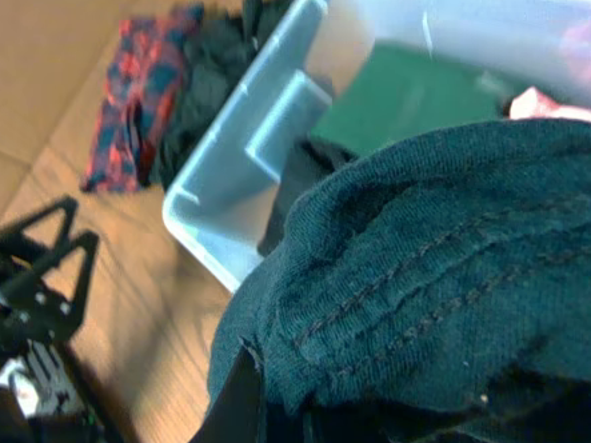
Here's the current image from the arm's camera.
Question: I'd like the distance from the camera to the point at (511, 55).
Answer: ~312 millimeters

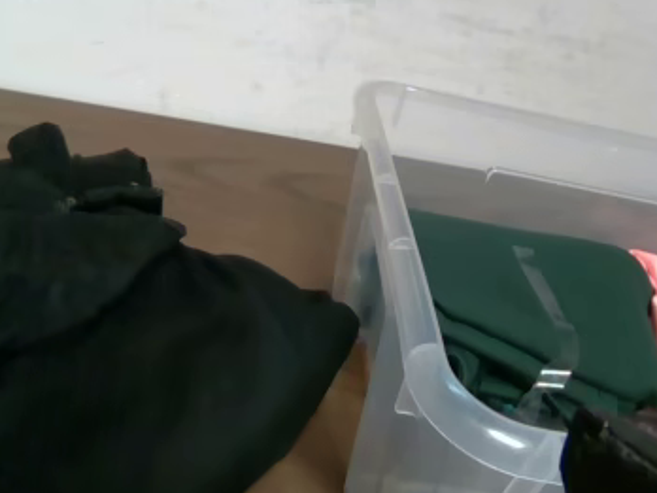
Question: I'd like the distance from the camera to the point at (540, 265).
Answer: ~364 millimeters

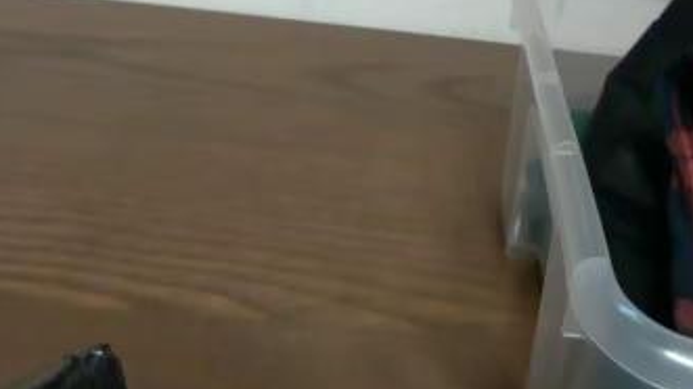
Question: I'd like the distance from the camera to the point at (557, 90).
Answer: ~244 millimeters

